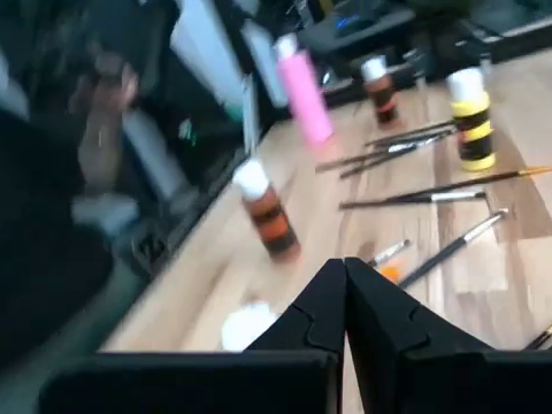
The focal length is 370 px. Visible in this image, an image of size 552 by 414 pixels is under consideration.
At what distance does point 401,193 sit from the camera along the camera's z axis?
39.2cm

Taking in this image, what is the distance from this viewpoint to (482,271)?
265mm

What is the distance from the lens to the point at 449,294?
10.31 inches

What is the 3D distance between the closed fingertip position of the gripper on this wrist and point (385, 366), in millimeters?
45

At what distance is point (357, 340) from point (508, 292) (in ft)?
0.701

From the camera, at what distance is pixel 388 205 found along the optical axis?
38.6cm

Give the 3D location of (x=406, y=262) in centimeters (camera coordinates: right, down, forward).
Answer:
(11.1, 4.7, 30.6)

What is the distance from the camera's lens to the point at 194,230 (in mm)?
521

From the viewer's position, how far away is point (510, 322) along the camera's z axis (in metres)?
0.224

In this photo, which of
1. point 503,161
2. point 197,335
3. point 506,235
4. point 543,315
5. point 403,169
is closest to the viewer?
point 543,315

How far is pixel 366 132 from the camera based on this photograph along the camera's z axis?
567 mm

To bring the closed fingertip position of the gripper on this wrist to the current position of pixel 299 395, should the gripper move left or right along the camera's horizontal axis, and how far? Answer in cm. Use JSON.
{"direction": "left", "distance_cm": 1.9}

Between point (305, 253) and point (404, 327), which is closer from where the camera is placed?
point (404, 327)

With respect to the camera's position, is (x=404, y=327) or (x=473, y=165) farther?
(x=473, y=165)

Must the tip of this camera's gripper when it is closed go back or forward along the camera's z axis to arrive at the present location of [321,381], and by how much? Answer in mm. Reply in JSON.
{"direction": "back", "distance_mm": 73}

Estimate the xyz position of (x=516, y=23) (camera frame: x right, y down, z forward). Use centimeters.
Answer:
(44.2, -33.8, 63.8)

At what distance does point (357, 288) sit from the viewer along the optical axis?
0.269ft

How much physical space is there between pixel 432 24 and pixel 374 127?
0.721 ft

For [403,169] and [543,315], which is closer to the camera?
[543,315]

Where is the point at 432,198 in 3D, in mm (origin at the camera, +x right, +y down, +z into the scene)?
(158, -9, 360)

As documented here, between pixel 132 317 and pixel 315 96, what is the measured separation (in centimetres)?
39.9

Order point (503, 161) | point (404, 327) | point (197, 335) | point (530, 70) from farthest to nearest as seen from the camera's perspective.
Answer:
point (530, 70)
point (503, 161)
point (197, 335)
point (404, 327)

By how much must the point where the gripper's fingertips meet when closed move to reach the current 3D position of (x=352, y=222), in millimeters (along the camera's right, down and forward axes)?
(59, -2, 280)

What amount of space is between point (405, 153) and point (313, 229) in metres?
0.165

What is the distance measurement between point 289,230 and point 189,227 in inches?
8.60

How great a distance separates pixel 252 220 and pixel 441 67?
19.29 inches

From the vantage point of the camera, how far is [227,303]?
0.364 m
